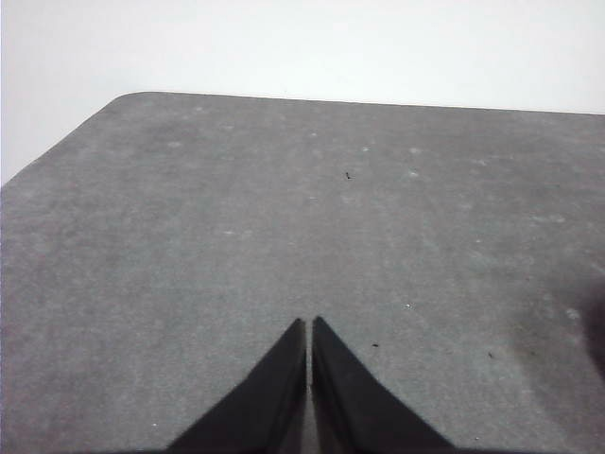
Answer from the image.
| range to the surface at (491, 358) | 270 millimetres |
| range to the surface at (24, 323) | 276 millimetres |
| estimated depth of the surface at (215, 150) | 521 millimetres |
| which farther the surface at (355, 284) or the surface at (72, 74) | the surface at (72, 74) |
| depth at the surface at (131, 113) | 617 millimetres |
